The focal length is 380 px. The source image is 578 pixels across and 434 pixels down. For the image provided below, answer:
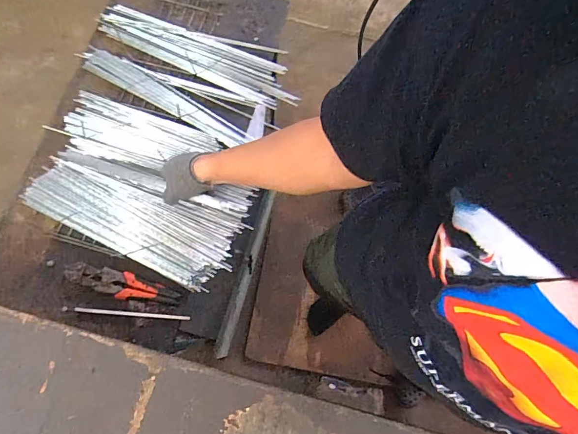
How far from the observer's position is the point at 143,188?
72.5 centimetres

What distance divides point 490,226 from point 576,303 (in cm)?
5.9

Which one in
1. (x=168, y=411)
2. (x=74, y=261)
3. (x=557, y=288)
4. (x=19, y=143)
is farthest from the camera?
(x=19, y=143)

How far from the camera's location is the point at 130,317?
0.668 metres

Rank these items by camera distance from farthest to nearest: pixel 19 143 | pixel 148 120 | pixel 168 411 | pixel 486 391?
1. pixel 19 143
2. pixel 148 120
3. pixel 168 411
4. pixel 486 391

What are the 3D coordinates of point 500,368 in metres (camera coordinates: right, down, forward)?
(0.165, 0.118, 0.300)

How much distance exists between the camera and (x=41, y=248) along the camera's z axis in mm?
690

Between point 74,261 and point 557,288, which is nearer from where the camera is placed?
point 557,288

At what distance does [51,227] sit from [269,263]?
79.7cm

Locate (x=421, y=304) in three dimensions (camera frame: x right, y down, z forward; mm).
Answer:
(124, 83, 362)

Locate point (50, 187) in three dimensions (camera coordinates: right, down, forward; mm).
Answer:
(-445, -55, 709)

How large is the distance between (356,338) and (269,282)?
370 mm

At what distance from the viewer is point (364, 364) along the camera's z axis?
4.406 feet

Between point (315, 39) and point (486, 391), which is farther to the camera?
point (315, 39)

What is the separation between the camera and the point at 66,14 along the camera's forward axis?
1.667m

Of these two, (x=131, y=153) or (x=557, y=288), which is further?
(x=131, y=153)

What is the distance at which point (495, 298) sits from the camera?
0.255 m

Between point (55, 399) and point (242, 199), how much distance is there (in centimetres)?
42.4

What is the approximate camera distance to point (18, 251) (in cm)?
68.8

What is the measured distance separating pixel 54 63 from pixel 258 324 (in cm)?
139.1

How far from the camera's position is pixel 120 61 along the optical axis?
2.599 feet

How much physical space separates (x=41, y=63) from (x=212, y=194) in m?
1.445

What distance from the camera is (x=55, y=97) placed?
5.240ft
